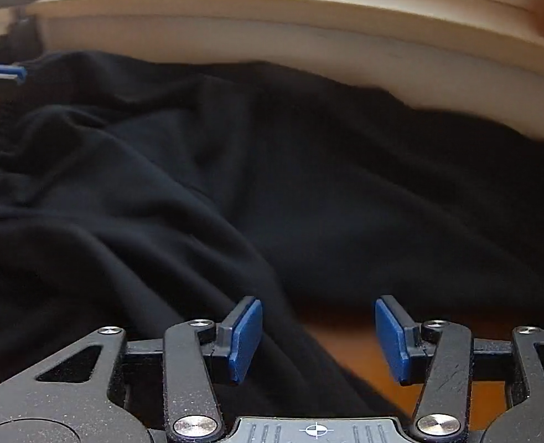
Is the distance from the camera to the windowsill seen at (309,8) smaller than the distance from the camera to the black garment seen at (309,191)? No
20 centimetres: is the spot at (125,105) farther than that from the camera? Yes
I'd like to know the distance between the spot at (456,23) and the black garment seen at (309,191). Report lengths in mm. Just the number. 205
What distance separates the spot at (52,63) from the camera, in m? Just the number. 0.377
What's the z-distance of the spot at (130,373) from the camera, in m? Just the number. 0.087
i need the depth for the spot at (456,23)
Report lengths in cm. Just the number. 30.8
